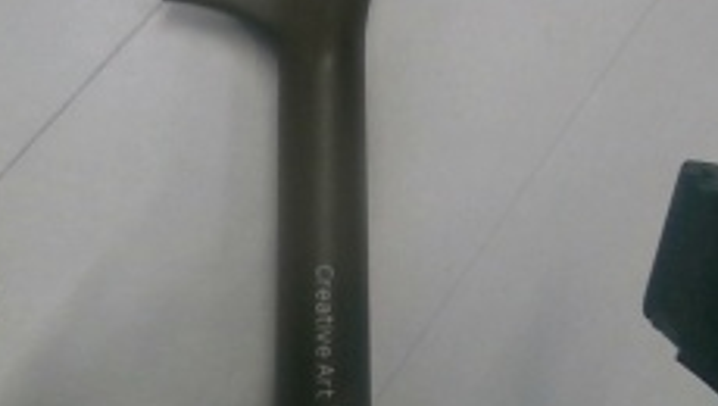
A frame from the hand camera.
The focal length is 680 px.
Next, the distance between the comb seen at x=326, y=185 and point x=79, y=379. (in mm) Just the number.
64

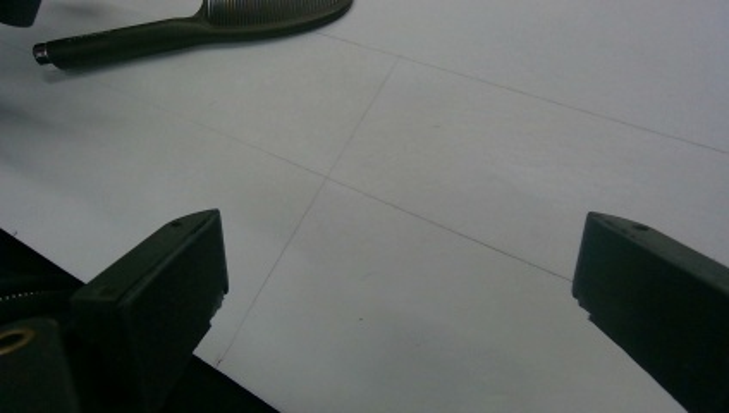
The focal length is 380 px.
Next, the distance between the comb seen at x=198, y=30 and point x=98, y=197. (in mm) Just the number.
126

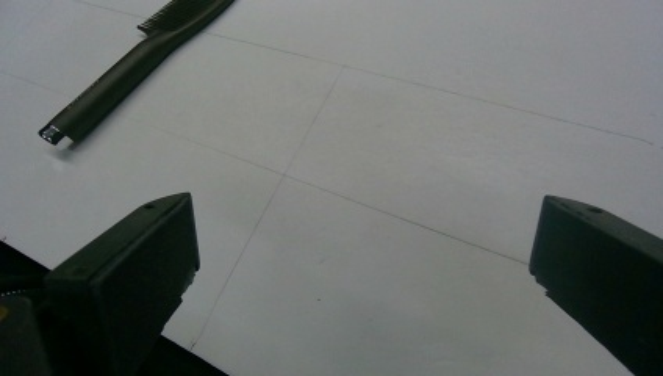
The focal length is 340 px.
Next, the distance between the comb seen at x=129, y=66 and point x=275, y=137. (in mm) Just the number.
128

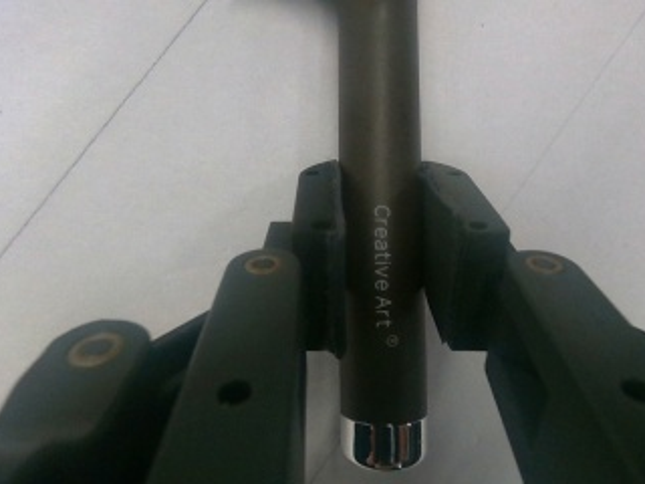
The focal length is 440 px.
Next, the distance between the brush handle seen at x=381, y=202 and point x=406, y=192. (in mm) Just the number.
6

